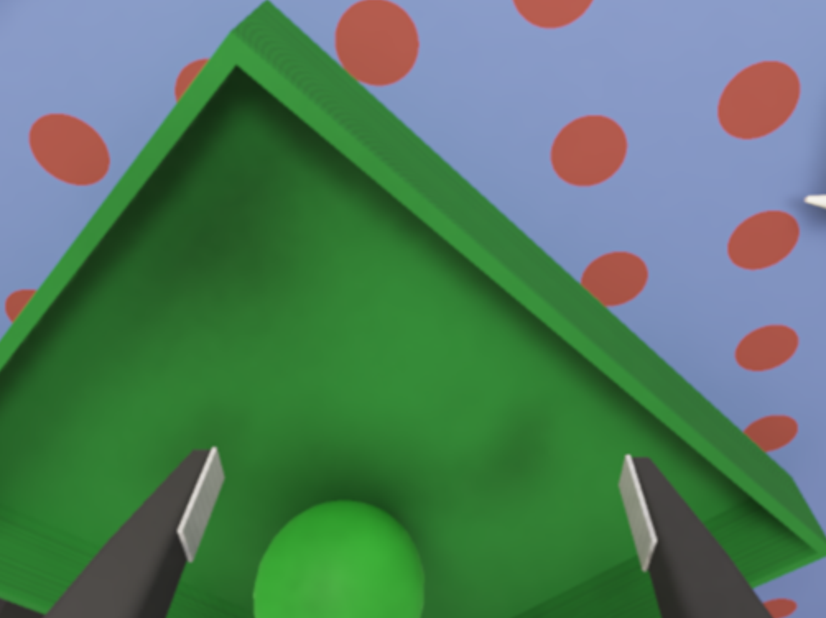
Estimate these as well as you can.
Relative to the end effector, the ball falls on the left.
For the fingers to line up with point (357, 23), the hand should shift 0.6 inches left.
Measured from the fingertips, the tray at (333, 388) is 2.6 inches away.
